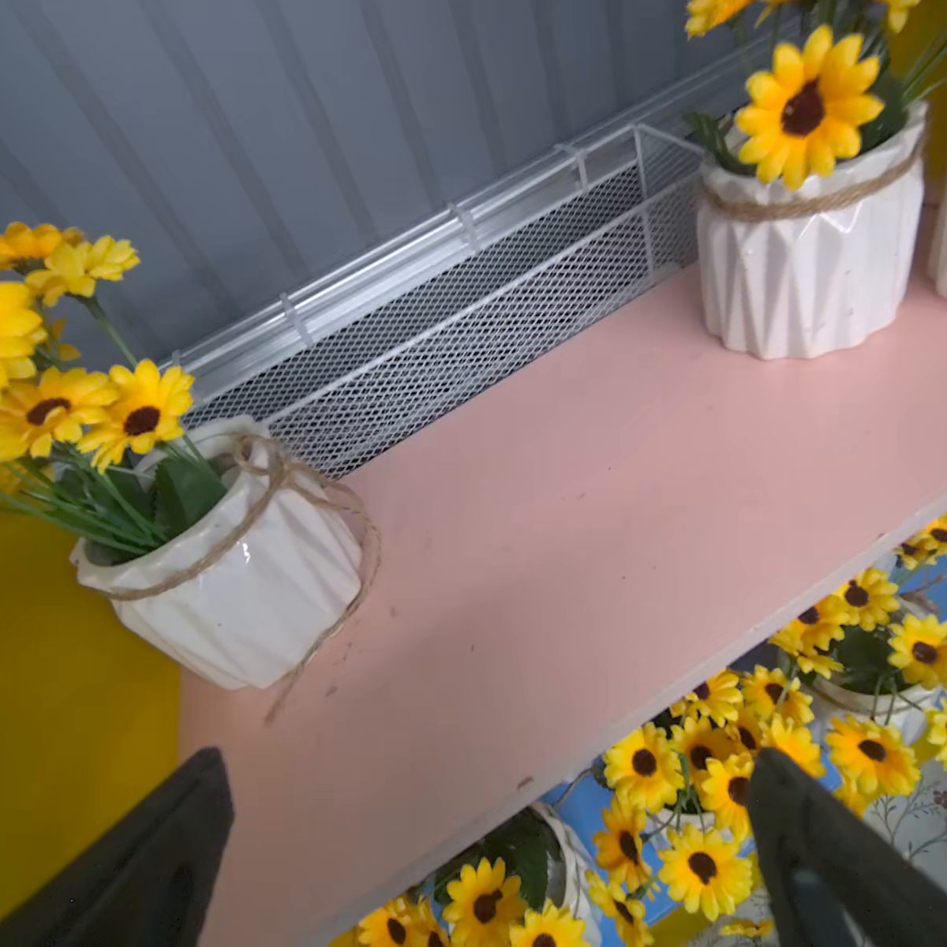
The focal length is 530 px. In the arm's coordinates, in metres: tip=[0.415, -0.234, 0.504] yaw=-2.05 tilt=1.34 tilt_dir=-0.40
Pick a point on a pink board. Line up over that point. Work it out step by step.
Pink board: pixel (630, 509)
Going straight down, the gripper lands at: (580, 899)
Error right in the image ~ 0.040 m
Error up in the image ~ 0.127 m
Image right, in the arm's axes = (cos(yaw), sin(yaw)) = (cos(-2.05), sin(-2.05)) = (-0.461, -0.887)
Image up, in the arm's axes = (-sin(yaw), cos(yaw)) = (0.887, -0.461)
Move = error right * image right + error up * image up = 0.040 * (-0.461, -0.887) + 0.127 * (0.887, -0.461) = (0.094, -0.094) m
Goal = tip + move = (0.415, -0.234) + (0.094, -0.094) = (0.509, -0.328) m
Length of the move = sqrt(0.094**2 + (-0.094)**2) = 0.133 m
Lined up before the move (within 0.02 m)? 0.133 >= 0.02, so no
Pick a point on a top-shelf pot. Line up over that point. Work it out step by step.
Top-shelf pot: pixel (237, 575)
Going straight down, the gripper lands at: (580, 899)
Error right in the image ~ -0.107 m
Error up in the image ~ 0.089 m
Image right, in the arm's axes = (cos(yaw), sin(yaw)) = (cos(-2.05), sin(-2.05)) = (-0.461, -0.887)
Image up, in the arm's axes = (-sin(yaw), cos(yaw)) = (0.887, -0.461)
Move = error right * image right + error up * image up = -0.107 * (-0.461, -0.887) + 0.089 * (0.887, -0.461) = (0.128, 0.054) m
Goal = tip + move = (0.415, -0.234) + (0.128, 0.054) = (0.543, -0.180) m
Length of the move = sqrt(0.128**2 + 0.054**2) = 0.139 m
Lined up before the move (within 0.02 m)? 0.139 >= 0.02, so no
